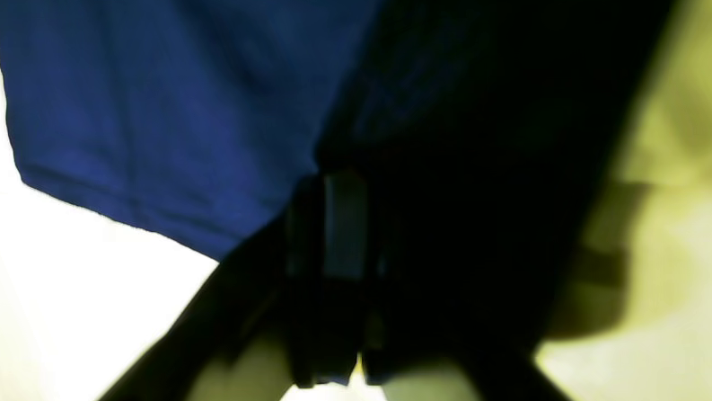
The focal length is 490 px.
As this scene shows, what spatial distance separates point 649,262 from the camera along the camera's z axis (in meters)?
0.150

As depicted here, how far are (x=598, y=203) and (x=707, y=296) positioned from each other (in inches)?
1.78

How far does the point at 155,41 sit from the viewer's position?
0.210 meters

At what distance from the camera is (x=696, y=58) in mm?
123

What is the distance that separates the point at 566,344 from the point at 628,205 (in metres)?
0.051

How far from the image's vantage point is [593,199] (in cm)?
14.0

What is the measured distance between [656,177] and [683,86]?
0.081 ft

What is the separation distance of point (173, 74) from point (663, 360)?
21.2cm

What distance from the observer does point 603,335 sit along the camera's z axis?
0.528 feet

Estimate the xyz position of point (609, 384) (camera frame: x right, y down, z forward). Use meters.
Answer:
(0.087, 0.064, 0.169)

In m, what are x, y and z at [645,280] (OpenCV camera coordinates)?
(0.089, 0.025, 0.153)

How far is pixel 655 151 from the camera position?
0.439ft

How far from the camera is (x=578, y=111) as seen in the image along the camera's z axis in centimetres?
13.1

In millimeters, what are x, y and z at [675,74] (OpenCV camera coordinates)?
(78, -31, 124)

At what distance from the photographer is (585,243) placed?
14.5 cm

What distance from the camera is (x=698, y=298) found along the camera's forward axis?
0.148 m
